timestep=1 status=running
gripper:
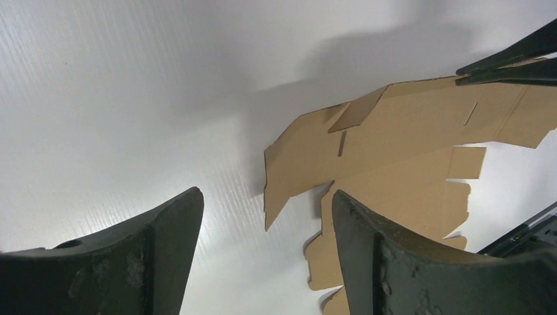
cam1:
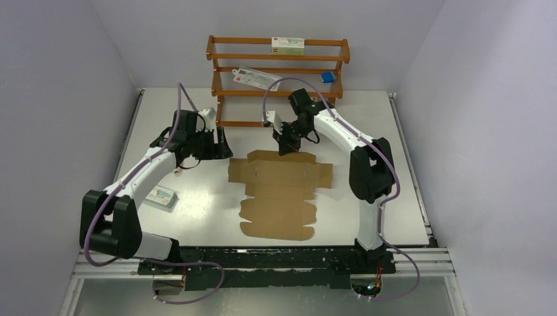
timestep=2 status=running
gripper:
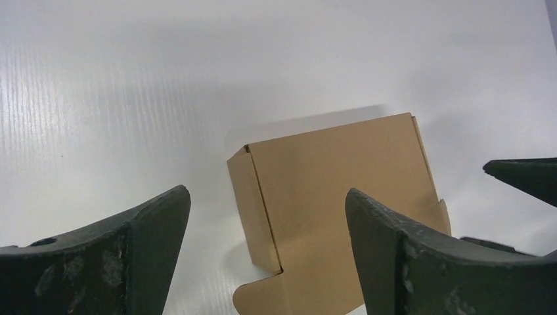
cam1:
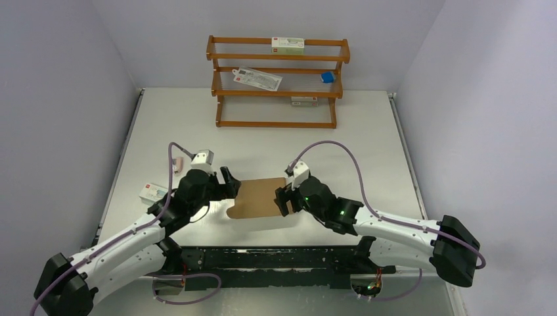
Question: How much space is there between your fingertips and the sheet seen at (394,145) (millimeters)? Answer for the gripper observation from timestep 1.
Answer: 214 mm.

